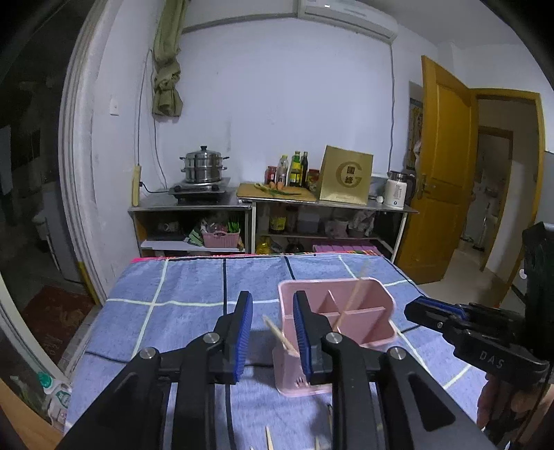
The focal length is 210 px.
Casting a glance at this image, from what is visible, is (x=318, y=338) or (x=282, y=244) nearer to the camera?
(x=318, y=338)

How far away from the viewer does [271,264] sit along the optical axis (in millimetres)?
543

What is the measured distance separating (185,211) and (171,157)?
49.6cm

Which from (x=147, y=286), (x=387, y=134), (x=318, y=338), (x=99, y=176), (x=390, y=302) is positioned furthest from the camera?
(x=387, y=134)

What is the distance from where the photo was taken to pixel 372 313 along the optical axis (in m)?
0.250

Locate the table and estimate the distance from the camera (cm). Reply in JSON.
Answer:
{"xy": [166, 312], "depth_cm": 36.7}

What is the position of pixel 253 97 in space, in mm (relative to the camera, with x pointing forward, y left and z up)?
(1262, 151, 1036)

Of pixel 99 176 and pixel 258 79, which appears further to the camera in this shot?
pixel 258 79

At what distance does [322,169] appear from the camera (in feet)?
3.860

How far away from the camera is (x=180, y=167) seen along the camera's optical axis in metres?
1.418

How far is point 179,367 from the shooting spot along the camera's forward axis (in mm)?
61

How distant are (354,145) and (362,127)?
0.171m

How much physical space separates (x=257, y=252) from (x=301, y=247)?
358 mm

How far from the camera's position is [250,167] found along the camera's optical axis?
4.844 ft

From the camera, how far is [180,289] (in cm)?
43.4

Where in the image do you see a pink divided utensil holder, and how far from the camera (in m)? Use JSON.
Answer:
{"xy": [369, 327], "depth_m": 0.263}

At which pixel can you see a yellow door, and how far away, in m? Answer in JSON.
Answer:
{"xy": [440, 166], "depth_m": 1.169}

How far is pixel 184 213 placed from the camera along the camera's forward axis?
1.261 metres

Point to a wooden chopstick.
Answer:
(279, 336)

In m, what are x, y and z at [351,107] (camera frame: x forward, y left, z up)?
(1.317, -0.587, 1.033)

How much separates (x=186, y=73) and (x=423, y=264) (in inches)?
97.84
